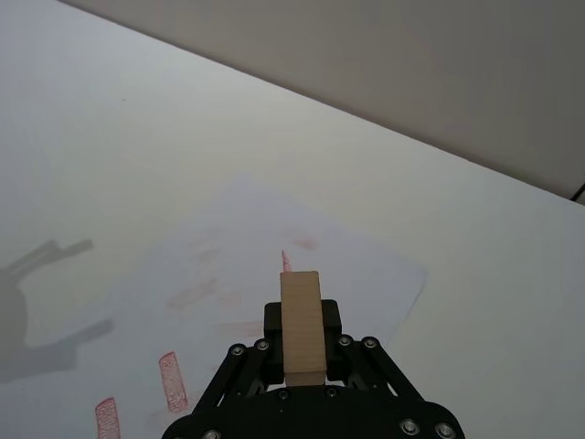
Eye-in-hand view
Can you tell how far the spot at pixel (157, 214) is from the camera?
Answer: roughly 0.342 m
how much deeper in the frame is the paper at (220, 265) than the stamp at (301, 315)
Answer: roughly 0.150 m
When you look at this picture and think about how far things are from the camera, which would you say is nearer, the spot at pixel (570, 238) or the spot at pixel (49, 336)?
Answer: the spot at pixel (49, 336)
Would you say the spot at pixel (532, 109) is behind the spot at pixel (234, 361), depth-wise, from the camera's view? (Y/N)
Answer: Y
